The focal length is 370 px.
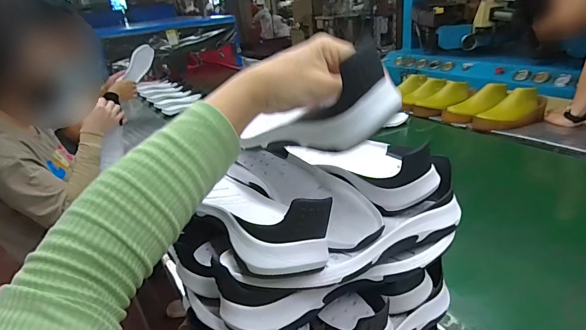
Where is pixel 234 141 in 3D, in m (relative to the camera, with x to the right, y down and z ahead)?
(-0.049, -0.020, 0.308)

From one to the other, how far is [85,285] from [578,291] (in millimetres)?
753

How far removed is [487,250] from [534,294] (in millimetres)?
127

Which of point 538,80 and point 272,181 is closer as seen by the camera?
point 272,181

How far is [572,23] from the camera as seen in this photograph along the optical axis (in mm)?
1275

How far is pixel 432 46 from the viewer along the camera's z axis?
2.404 m

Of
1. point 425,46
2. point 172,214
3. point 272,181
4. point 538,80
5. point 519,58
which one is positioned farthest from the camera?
point 425,46

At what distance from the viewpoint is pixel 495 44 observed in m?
2.189

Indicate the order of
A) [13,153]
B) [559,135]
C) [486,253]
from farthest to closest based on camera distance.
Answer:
[559,135] → [13,153] → [486,253]

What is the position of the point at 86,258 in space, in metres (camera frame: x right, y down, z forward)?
(-0.129, 0.059, 0.232)

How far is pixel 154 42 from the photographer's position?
248.4 centimetres

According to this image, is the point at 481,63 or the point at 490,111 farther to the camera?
the point at 481,63

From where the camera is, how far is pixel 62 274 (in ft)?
0.732

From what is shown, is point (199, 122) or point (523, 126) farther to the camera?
point (523, 126)

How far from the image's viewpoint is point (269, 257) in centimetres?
28.5

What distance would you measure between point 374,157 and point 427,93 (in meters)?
1.206

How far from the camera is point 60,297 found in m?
0.213

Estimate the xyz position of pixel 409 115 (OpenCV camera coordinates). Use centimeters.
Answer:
(44.8, -19.0, 143.2)

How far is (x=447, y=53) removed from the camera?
2424 mm

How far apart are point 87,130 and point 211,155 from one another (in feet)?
2.915

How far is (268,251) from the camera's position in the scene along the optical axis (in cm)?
28.5

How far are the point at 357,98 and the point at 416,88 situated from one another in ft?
4.648

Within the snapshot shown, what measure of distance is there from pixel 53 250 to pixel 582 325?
716mm
